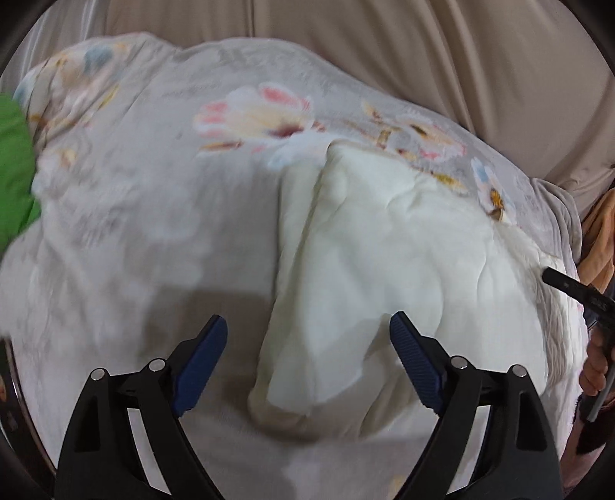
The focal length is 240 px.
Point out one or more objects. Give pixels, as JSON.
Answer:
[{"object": "orange cloth", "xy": [600, 235]}]

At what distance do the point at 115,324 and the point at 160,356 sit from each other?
46mm

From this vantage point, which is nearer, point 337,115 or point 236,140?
point 236,140

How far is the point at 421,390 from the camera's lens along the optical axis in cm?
7.2

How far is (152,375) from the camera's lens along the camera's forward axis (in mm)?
60

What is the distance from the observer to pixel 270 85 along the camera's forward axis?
0.344m

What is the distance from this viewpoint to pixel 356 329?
0.116 m

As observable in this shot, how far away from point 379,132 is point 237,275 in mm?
340

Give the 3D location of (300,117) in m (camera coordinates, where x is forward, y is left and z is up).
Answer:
(0.332, 0.009, 0.208)

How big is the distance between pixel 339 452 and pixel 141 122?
1.497ft

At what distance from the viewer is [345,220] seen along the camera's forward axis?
0.152 m

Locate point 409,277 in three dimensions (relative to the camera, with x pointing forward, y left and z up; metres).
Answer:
(0.134, -0.063, -0.017)

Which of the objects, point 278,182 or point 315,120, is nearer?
point 278,182

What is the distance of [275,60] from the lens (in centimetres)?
35.4

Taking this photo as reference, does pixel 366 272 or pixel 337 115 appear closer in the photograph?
pixel 366 272

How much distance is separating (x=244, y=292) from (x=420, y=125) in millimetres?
465

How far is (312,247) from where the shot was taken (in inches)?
5.44

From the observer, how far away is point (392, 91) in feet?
1.470
